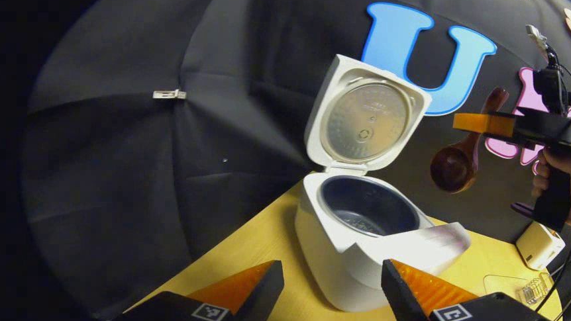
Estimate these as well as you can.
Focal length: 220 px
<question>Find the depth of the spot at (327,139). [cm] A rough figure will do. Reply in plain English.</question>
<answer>Seen from the camera, the spot at (327,139) lies at a depth of 40 centimeters.</answer>
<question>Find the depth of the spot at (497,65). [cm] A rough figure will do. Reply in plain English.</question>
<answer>Seen from the camera, the spot at (497,65) lies at a depth of 26 centimeters.</answer>
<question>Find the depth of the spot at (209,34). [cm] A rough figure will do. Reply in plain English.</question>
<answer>Seen from the camera, the spot at (209,34) lies at a depth of 50 centimeters.</answer>
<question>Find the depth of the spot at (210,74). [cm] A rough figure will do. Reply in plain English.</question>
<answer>Seen from the camera, the spot at (210,74) lies at a depth of 57 centimeters.</answer>
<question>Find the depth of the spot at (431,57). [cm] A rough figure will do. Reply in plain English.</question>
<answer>Seen from the camera, the spot at (431,57) lies at a depth of 36 centimeters.</answer>
